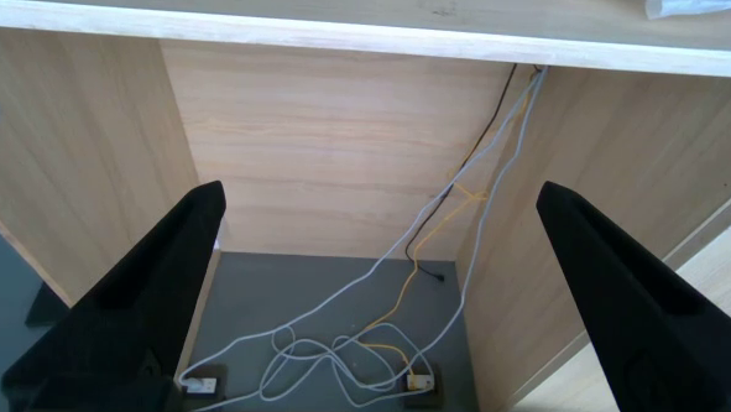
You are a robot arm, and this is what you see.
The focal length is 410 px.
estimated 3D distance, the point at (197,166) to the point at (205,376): 0.539m.
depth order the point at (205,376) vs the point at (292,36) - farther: The point at (205,376).
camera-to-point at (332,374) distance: 1.087m.
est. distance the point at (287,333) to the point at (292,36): 1.019m.
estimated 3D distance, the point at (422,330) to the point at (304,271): 0.390m.
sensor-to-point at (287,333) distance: 1.146m.
